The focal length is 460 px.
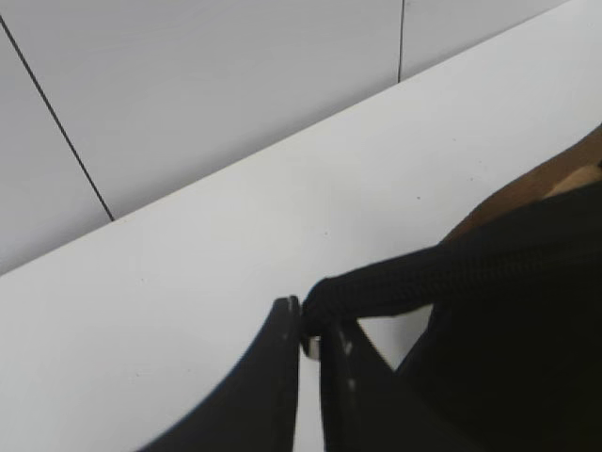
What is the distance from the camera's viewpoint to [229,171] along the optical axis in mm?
476

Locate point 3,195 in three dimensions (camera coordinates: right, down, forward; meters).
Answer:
(-0.264, -0.015, 0.409)

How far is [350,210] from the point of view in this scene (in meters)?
0.429

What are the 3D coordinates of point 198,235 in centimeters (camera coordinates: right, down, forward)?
(-9.6, 2.1, 41.7)

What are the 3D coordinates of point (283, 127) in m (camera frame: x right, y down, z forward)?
(-0.024, -0.100, 0.541)

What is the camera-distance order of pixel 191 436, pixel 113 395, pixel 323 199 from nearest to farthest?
pixel 191 436 < pixel 113 395 < pixel 323 199

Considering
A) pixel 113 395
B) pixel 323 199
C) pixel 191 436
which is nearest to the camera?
pixel 191 436

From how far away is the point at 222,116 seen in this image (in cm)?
49.2

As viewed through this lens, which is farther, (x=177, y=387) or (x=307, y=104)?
(x=307, y=104)

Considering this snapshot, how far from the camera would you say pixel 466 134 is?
49.6 centimetres

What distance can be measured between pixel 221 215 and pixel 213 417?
0.375 m

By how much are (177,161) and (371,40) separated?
0.264 metres

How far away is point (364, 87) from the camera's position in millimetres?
578

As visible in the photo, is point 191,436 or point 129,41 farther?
point 129,41

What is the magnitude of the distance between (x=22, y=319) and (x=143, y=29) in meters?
0.257

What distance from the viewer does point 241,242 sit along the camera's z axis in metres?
0.410

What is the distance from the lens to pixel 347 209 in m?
0.430

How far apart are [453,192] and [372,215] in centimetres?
8.4

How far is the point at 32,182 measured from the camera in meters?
0.413

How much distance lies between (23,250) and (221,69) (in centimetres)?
25.3

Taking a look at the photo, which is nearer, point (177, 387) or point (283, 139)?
point (177, 387)

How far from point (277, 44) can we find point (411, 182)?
199mm

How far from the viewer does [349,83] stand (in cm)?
56.2
